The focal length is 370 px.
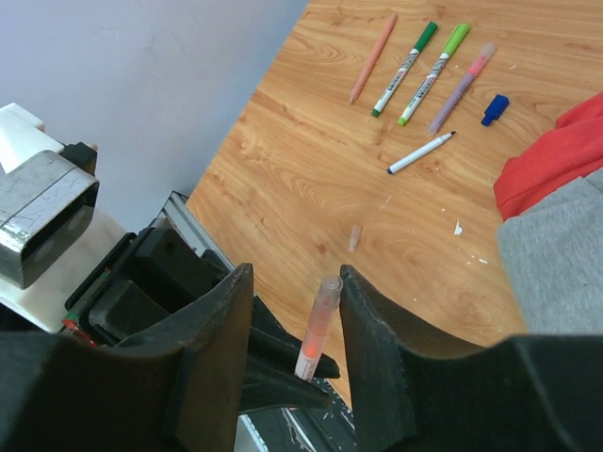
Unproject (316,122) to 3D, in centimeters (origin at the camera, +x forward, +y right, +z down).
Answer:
(56.7, 2.7, -15.6)

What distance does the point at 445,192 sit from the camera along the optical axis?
405mm

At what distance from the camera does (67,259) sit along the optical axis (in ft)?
0.54

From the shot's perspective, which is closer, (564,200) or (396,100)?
(564,200)

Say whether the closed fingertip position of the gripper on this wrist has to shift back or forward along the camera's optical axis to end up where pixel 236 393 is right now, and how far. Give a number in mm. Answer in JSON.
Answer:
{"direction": "back", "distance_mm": 42}

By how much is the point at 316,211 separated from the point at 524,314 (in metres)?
0.28

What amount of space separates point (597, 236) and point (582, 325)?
6.9cm

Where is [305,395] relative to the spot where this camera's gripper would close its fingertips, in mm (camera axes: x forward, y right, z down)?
(35, 10, 68)

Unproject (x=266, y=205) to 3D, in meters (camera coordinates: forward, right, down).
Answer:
(0.582, -0.052, -0.028)

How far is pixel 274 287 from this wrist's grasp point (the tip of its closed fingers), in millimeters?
377

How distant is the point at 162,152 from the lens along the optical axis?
71.4 cm

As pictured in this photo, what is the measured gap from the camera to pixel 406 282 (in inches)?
15.78

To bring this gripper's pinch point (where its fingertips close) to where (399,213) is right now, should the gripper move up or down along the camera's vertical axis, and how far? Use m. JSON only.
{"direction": "up", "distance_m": 0.032}

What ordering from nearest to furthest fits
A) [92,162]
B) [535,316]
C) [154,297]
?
[92,162]
[154,297]
[535,316]

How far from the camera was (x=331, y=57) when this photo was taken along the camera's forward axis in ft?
1.94

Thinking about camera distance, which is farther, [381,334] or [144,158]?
[144,158]

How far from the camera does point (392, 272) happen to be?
1.362 ft

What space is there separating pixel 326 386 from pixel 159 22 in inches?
24.12

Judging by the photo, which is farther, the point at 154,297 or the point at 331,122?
the point at 331,122

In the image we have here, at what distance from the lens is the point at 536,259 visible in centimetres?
30.3

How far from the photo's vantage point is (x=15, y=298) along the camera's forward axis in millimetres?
146

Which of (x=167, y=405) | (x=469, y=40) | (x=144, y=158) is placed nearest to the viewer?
(x=167, y=405)

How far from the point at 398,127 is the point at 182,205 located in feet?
1.51

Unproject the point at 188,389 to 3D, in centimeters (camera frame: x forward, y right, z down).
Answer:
(6.1, -1.8, 2.8)

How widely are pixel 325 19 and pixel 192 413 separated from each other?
688mm

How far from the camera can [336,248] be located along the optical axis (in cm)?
47.3

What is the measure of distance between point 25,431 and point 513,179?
1.269 feet
